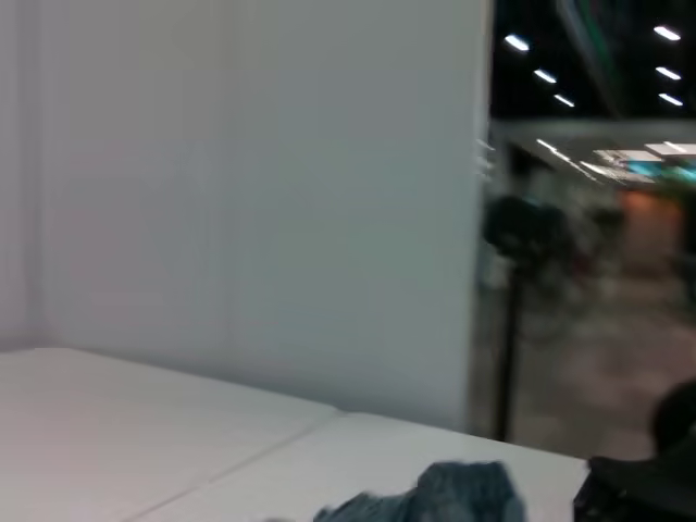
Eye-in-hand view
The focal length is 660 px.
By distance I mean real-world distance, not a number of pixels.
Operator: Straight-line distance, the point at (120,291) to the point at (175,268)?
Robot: The distance is about 0.131 m.
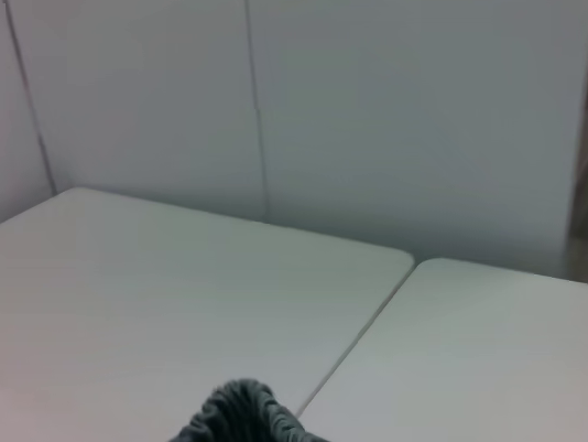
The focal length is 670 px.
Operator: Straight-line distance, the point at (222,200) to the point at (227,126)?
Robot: The distance is about 0.117 m.
